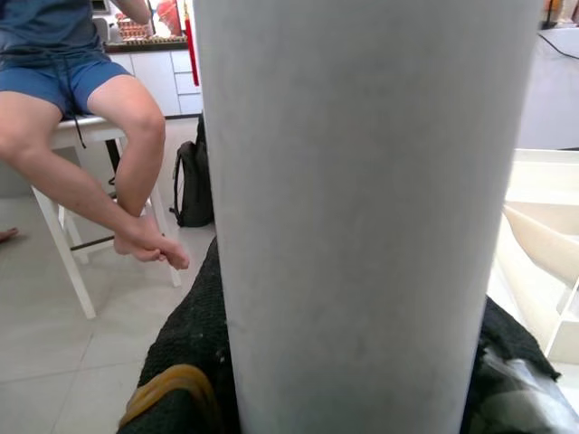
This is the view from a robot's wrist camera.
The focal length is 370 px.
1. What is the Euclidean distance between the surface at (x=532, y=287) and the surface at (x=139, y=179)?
Looks like 84.5 cm.
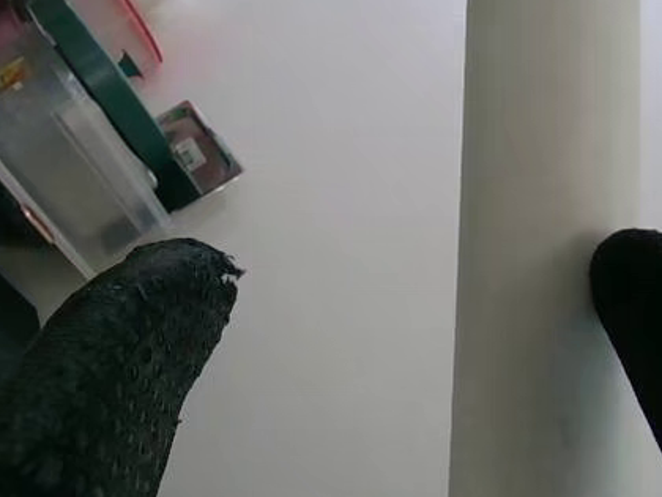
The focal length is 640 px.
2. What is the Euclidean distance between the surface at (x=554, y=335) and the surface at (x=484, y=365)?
Looks like 1.2 cm.
